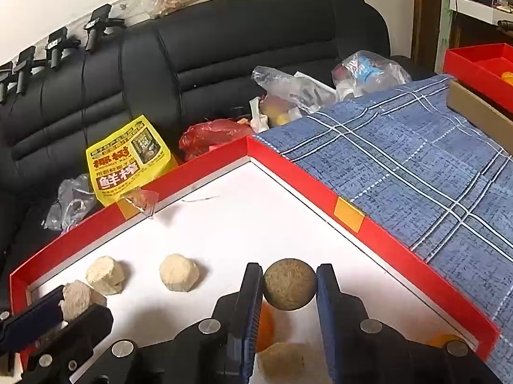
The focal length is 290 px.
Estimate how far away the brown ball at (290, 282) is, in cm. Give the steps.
Physical size ≈ 2.1 cm
Edge pixels: (290, 258), (290, 310)
Size in pixels = 310 - 258 = 52 px
Distance = focal length × physical size / size in pixels = 290 × 2.1 / 52 = 11.7 cm
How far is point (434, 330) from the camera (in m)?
0.157
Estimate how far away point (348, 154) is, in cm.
28.7
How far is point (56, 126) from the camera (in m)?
0.795
